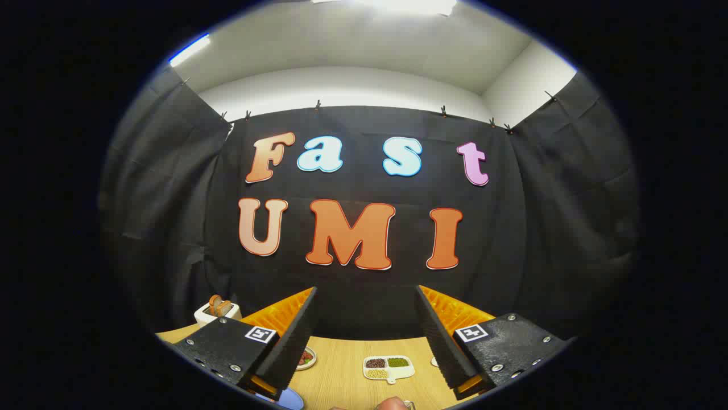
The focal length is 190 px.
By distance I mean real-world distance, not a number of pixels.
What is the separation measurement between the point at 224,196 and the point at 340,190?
65.1 cm

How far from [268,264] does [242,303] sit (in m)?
0.370

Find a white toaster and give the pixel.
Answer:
(203,316)

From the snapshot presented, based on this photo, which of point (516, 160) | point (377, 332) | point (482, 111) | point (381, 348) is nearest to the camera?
point (381, 348)

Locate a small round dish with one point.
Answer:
(308, 358)

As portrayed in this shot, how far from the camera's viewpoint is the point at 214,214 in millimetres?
737

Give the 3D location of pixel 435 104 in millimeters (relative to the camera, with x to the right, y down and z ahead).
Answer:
(612, -1136, 1358)

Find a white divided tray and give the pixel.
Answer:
(388, 367)

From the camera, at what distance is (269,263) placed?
71.9 cm

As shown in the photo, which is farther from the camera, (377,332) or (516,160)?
(516,160)

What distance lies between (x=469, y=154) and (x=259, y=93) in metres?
1.996

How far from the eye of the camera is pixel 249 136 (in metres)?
0.834

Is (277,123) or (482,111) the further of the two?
(482,111)

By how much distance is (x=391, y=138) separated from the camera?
2.701 ft

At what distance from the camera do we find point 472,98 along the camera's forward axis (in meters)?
1.441

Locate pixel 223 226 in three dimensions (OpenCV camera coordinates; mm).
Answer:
(-747, 82, 747)

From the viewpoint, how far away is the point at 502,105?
130.0 cm

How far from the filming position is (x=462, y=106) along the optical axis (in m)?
1.381

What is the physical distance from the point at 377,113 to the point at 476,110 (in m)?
1.305

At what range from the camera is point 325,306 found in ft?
2.208
